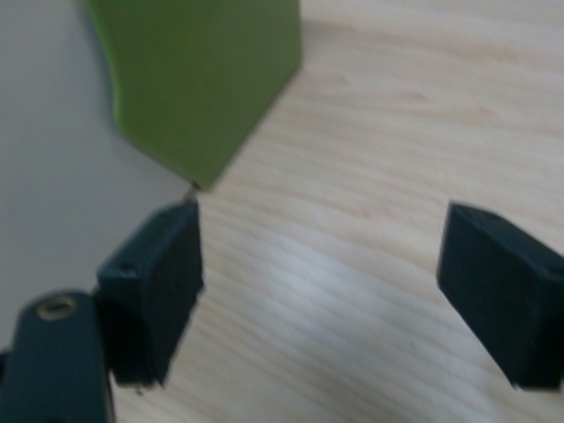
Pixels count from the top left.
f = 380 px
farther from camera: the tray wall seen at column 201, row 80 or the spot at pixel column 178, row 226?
The tray wall seen at column 201, row 80.
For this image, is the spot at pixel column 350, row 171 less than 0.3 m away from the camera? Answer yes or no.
Yes.
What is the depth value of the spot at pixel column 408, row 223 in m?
0.175 m.
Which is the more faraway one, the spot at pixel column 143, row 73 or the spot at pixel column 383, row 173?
The spot at pixel column 383, row 173.
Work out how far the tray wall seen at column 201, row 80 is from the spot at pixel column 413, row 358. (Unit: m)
0.137 m.
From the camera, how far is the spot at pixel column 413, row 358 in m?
0.140 m.
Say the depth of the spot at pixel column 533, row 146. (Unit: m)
0.196 m.
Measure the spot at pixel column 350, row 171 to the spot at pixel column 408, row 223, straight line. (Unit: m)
0.040 m.
